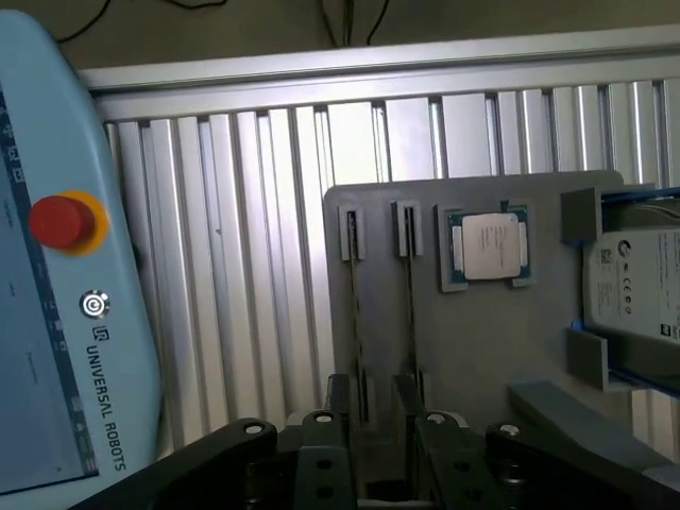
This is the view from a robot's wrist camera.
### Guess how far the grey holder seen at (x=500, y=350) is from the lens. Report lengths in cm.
28.6

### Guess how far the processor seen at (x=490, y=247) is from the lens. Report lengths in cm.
27.0

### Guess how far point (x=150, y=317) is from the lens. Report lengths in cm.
28.2

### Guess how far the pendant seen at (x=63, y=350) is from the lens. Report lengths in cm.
24.9

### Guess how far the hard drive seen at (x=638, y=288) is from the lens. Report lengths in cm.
23.3

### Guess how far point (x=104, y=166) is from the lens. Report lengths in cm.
23.9

